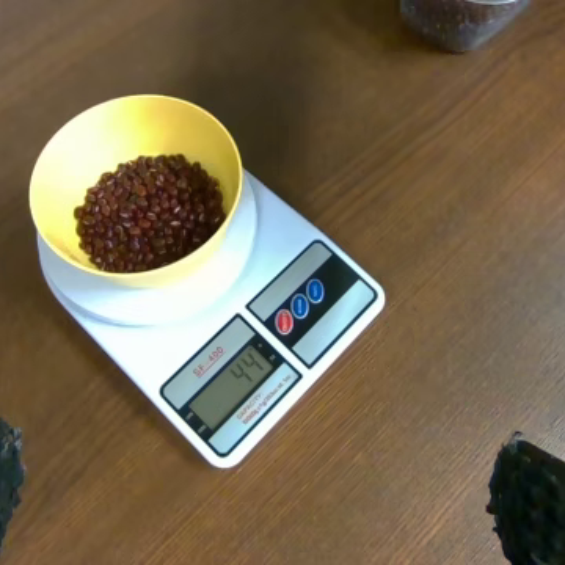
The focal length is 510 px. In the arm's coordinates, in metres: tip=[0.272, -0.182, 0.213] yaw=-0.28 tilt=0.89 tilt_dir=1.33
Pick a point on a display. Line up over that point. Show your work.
Display: at (248, 369)
Where the gripper would land: (279, 500)
Offset right in the image: about -0.018 m
Offset up in the image: about 0.073 m
Image right, in the arm's axes = (cos(yaw), sin(yaw)) = (cos(-0.28), sin(-0.28)) = (0.961, -0.276)
Image up, in the arm's axes = (-sin(yaw), cos(yaw)) = (0.276, 0.961)
Move = offset right * image right + offset up * image up = -0.018 * (0.961, -0.276) + 0.073 * (0.276, 0.961) = (0.003, 0.075) m
New position = tip + move = (0.272, -0.182) + (0.003, 0.075) = (0.275, -0.107) m
Distance to move = sqrt(0.003^2 + 0.075^2) = 0.075 m
Already lined up (within 0.02 m)? 0.075 >= 0.02, so no
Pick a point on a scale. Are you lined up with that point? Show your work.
Scale: at (223, 342)
Where the gripper would land: (279, 500)
Offset right in the image: about -0.034 m
Offset up in the image: about 0.088 m
Image right, in the arm's axes = (cos(yaw), sin(yaw)) = (cos(-0.28), sin(-0.28)) = (0.961, -0.276)
Image up, in the arm's axes = (-sin(yaw), cos(yaw)) = (0.276, 0.961)
Move = offset right * image right + offset up * image up = -0.034 * (0.961, -0.276) + 0.088 * (0.276, 0.961) = (-0.008, 0.094) m
New position = tip + move = (0.272, -0.182) + (-0.008, 0.094) = (0.264, -0.088) m
Distance to move = sqrt((-0.008)^2 + 0.094^2) = 0.094 m
Lined up (within 0.02 m)? 0.094 >= 0.02, so no
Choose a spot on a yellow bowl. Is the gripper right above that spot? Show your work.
Yellow bowl: at (146, 124)
Where the gripper would land: (279, 500)
Offset right in the image: about -0.083 m
Offset up in the image: about 0.215 m
Image right, in the arm's axes = (cos(yaw), sin(yaw)) = (cos(-0.28), sin(-0.28)) = (0.961, -0.276)
Image up, in the arm's axes = (-sin(yaw), cos(yaw)) = (0.276, 0.961)
Move = offset right * image right + offset up * image up = -0.083 * (0.961, -0.276) + 0.215 * (0.276, 0.961) = (-0.020, 0.230) m
New position = tip + move = (0.272, -0.182) + (-0.020, 0.230) = (0.252, 0.048) m
Distance to move = sqrt((-0.020)^2 + 0.230^2) = 0.231 m
Lined up (within 0.02 m)? 0.231 >= 0.02, so no
